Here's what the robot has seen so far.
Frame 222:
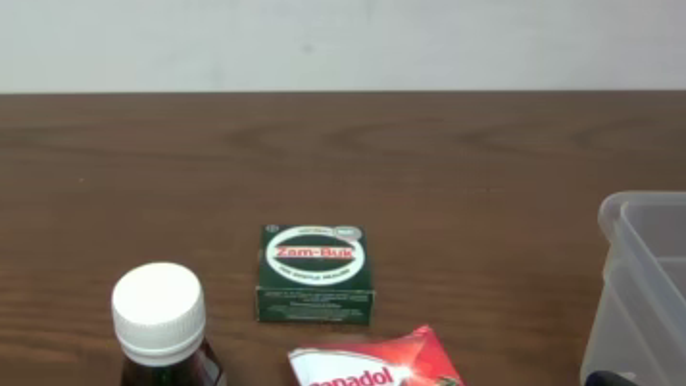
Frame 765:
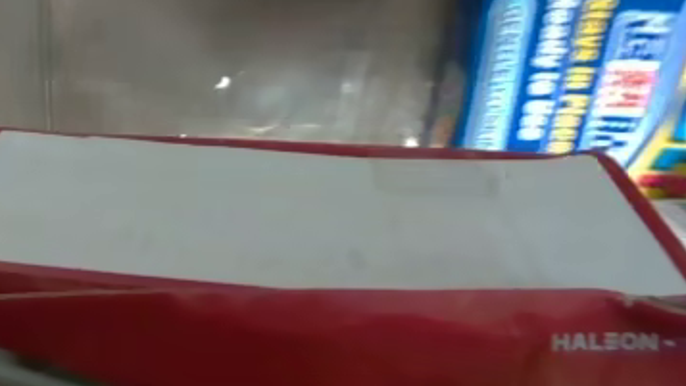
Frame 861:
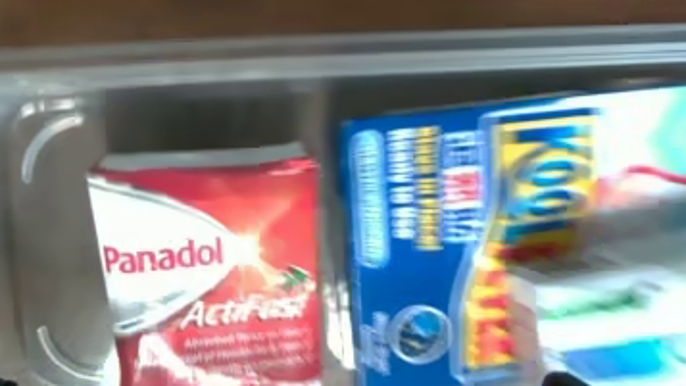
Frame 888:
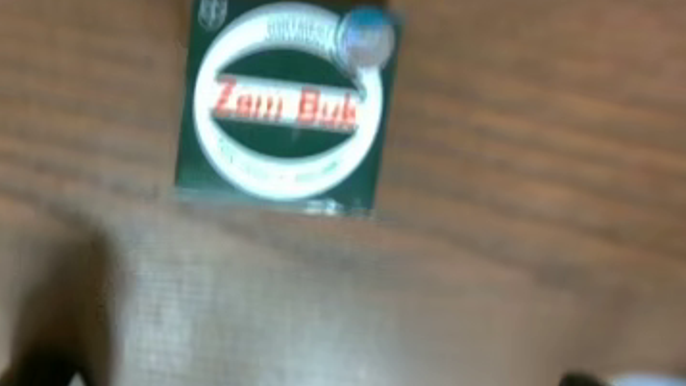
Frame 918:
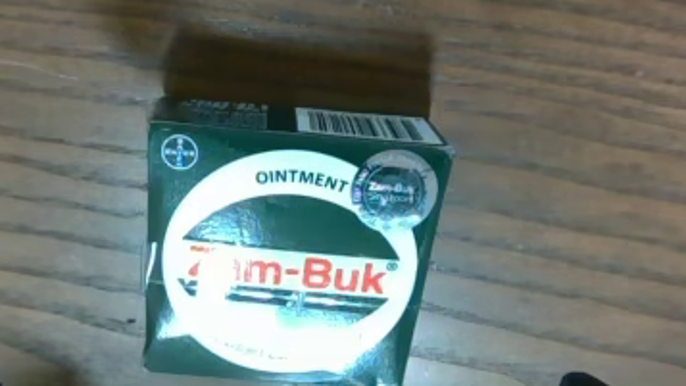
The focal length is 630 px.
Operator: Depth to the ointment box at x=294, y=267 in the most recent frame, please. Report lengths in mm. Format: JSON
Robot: {"answer_mm": 136}
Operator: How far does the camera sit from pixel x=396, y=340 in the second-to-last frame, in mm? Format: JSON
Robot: {"answer_mm": 240}
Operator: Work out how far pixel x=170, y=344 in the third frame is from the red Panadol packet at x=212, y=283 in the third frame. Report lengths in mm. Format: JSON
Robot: {"answer_mm": 24}
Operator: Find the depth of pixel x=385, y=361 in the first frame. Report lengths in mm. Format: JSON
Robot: {"answer_mm": 279}
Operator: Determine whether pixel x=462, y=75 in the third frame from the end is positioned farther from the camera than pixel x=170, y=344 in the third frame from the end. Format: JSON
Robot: {"answer": true}
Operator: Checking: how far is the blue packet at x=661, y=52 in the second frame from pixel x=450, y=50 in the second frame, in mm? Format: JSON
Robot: {"answer_mm": 54}
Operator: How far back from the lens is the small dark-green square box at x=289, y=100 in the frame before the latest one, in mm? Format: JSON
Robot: {"answer_mm": 187}
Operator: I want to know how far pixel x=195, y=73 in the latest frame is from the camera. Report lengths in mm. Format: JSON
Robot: {"answer_mm": 146}
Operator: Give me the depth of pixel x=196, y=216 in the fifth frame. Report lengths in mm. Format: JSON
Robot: {"answer_mm": 130}
